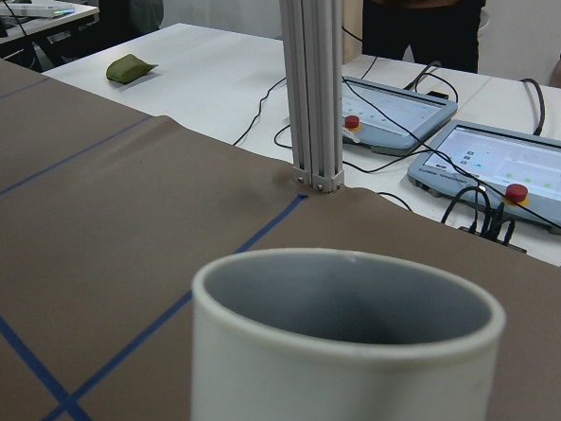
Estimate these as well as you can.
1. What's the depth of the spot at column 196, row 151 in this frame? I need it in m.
0.711 metres
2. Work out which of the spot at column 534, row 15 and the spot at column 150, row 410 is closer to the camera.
the spot at column 150, row 410
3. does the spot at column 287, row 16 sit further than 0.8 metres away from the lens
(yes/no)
no
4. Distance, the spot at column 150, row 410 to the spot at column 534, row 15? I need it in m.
2.301 metres
